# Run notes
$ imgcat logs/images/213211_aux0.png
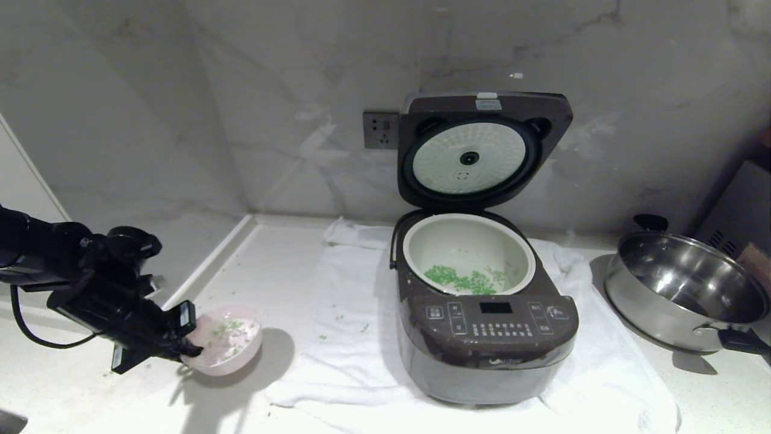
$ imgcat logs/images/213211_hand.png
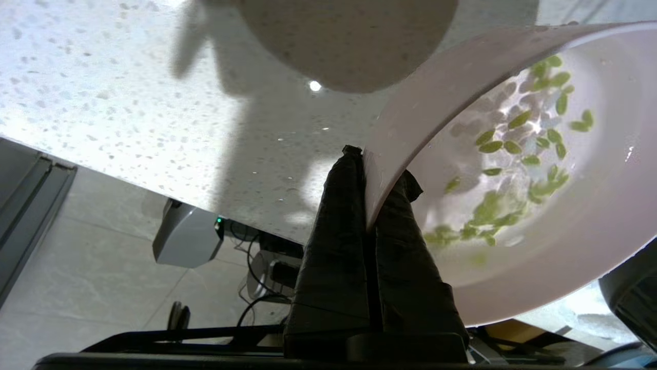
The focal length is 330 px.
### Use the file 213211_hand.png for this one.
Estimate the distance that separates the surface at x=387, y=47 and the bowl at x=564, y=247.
Estimated: 14.6 centimetres.

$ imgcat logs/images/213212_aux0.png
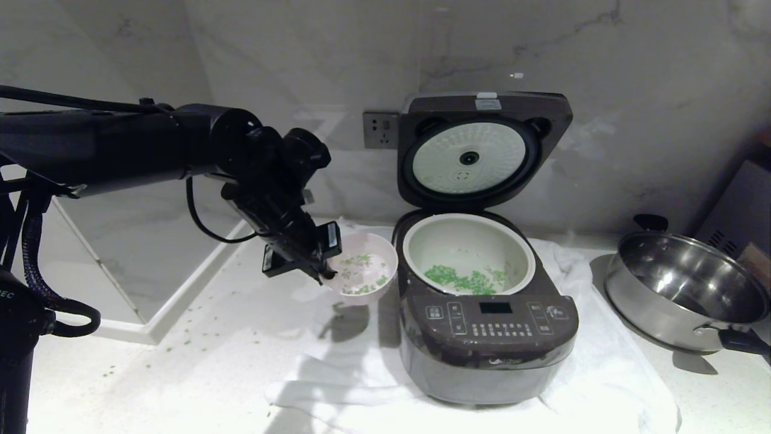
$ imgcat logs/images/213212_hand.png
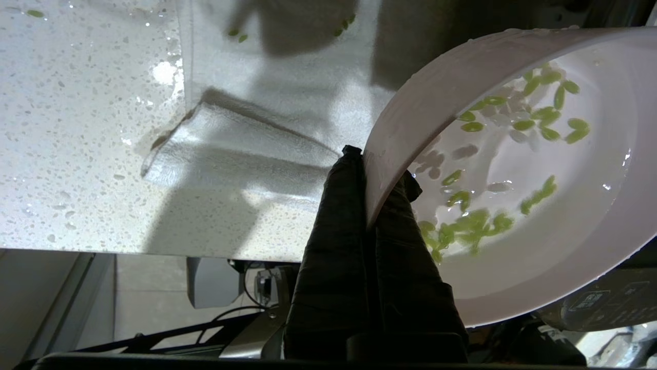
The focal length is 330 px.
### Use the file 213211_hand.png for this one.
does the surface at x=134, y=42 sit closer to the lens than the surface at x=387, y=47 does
Yes

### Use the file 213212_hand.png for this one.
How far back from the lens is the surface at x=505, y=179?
I'd estimate 15.8 centimetres.

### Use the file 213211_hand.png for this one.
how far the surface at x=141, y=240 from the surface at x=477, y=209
About 142.4 centimetres.

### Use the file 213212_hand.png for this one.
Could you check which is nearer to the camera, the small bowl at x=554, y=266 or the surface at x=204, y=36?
The small bowl at x=554, y=266 is closer to the camera.

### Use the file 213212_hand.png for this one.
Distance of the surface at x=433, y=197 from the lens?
Its depth is about 16.0 centimetres.

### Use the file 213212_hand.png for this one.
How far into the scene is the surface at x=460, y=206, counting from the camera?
I'd estimate 16.3 centimetres.

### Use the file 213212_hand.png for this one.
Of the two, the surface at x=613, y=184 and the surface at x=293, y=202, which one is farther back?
The surface at x=293, y=202.

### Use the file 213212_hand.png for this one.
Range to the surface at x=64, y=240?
The depth is 31.7 centimetres.

